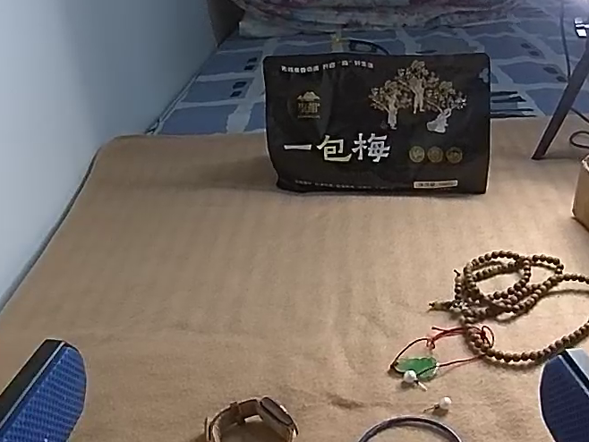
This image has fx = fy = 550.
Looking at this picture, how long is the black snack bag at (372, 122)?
It's 0.234 m long.

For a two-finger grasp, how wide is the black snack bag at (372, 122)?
Maybe 0.145 m.

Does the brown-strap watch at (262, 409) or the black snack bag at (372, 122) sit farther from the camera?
It would be the black snack bag.

